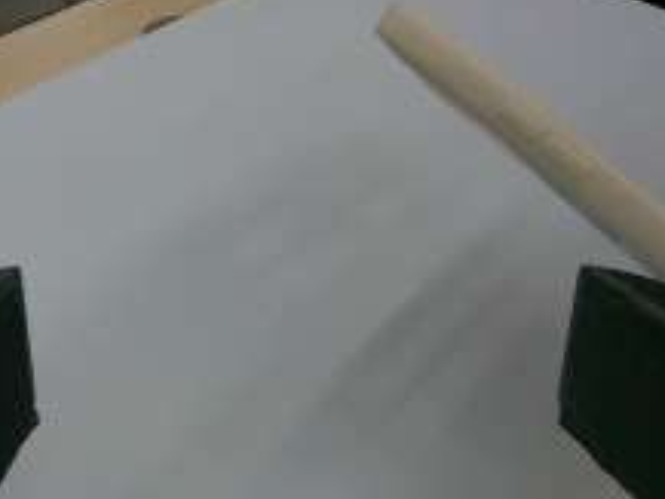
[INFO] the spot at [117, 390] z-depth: 10.0 in
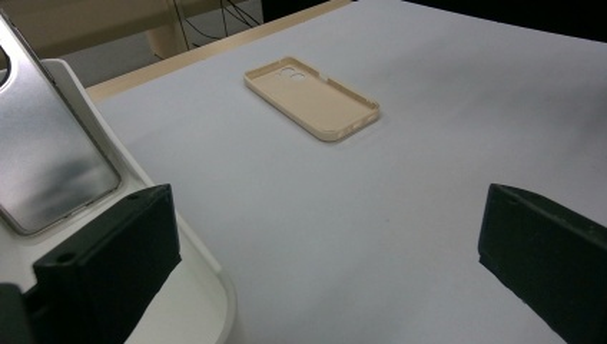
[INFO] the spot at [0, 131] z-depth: 9.0 in
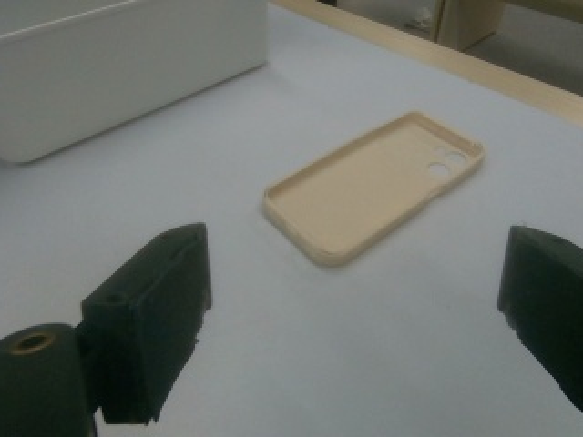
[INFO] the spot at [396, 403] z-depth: 7.4 in
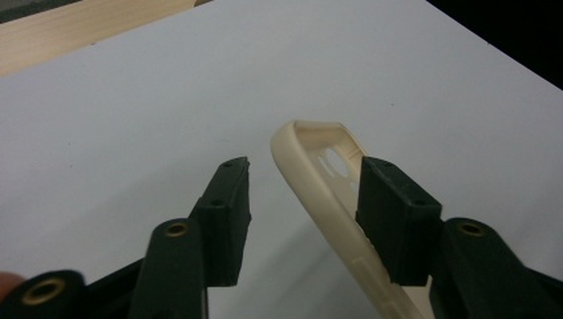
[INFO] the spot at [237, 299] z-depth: 7.5 in
